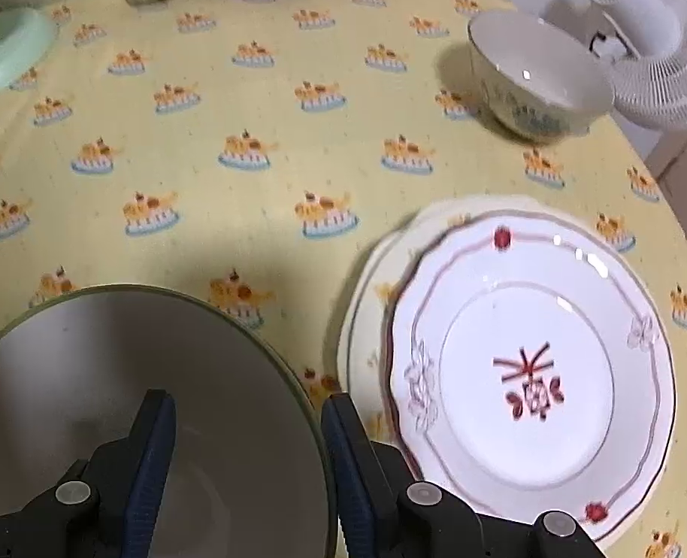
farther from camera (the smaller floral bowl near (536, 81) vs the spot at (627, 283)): smaller floral bowl near (536, 81)
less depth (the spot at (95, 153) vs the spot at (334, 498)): spot at (334, 498)
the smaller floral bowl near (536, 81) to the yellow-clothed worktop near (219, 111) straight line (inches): 10.6
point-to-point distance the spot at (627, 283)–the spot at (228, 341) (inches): 9.3
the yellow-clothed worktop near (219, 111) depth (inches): 13.1
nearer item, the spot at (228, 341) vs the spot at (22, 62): spot at (228, 341)
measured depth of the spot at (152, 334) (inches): 5.2
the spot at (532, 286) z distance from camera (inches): 10.1
